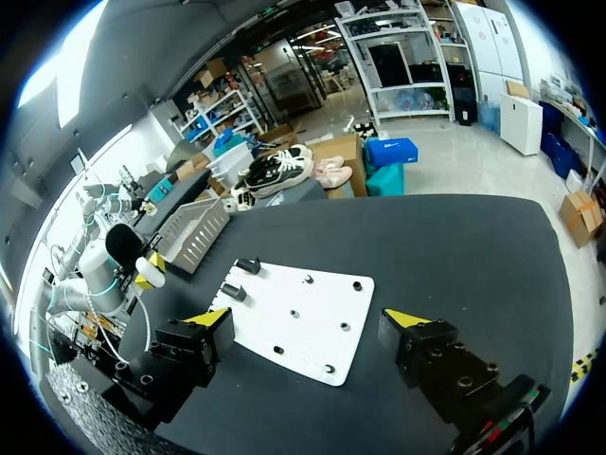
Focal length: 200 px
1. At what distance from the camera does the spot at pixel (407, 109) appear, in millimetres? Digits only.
2214
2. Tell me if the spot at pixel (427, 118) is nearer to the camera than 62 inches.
No
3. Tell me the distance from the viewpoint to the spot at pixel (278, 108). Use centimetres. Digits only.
330.5
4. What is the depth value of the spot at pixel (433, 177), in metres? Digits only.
1.395
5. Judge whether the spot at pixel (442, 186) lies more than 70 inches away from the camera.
No
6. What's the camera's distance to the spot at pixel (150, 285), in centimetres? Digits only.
22.6
